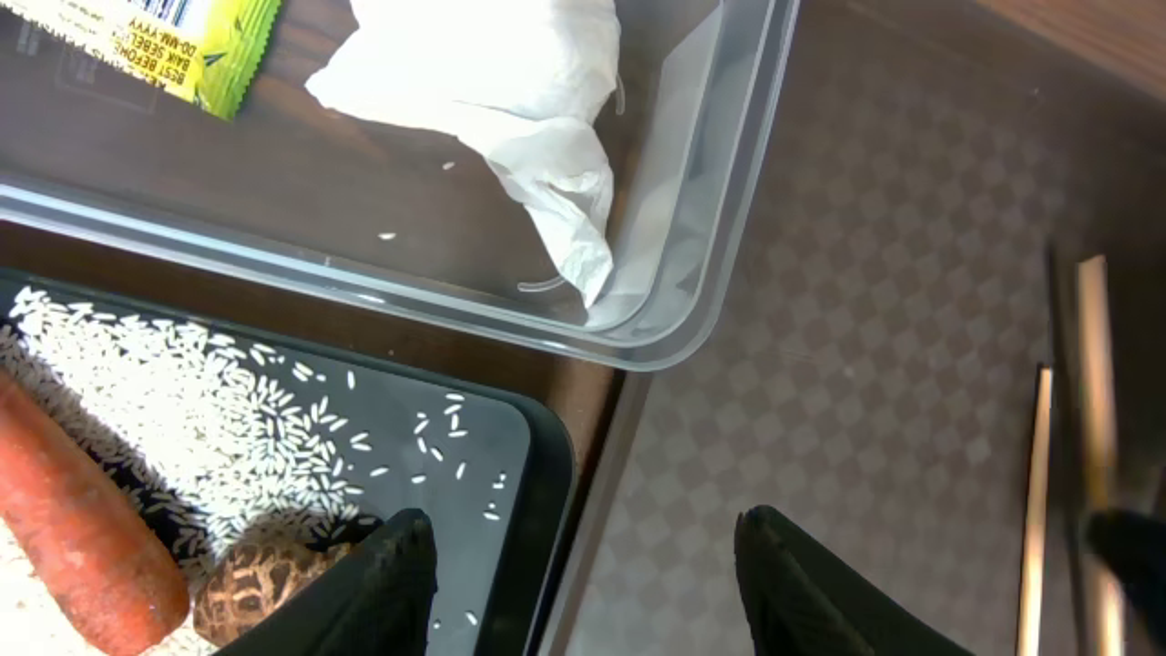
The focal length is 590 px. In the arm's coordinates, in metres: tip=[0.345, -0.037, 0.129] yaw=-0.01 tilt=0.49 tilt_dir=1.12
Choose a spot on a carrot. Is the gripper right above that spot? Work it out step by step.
Carrot: at (106, 571)
Going straight down, the gripper lands at: (506, 410)
Error right in the picture ≈ -0.123 m
Error up in the picture ≈ -0.042 m
Picture right, in the arm's axes = (cos(yaw), sin(yaw)) = (cos(-0.01), sin(-0.01)) = (1.000, -0.010)
Picture up, in the arm's axes = (-sin(yaw), cos(yaw)) = (0.010, 1.000)
Move = error right * picture right + error up * picture up = -0.123 * (1.000, -0.010) + (-0.042) * (0.010, 1.000) = (-0.123, -0.041) m
New position = tip + move = (0.345, -0.037) + (-0.123, -0.041) = (0.222, -0.078) m
Length of the move = sqrt((-0.123)^2 + (-0.041)^2) = 0.130 m
Lined up (within 0.02 m)? 0.130 >= 0.02, so no
